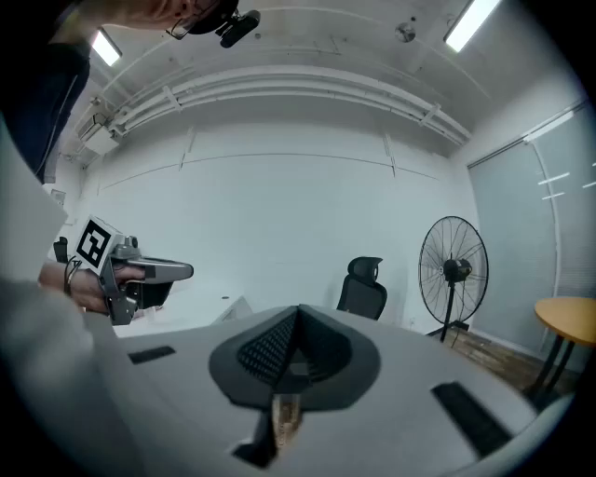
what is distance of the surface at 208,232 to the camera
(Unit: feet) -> 4.0 feet
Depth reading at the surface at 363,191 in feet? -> 4.3 feet
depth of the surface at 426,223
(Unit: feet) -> 4.3 feet
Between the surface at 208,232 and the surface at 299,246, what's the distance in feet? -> 2.9 feet
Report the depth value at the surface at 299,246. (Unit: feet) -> 4.0 feet
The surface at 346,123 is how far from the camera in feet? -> 4.5 feet
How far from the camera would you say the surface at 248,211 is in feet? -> 4.1 feet
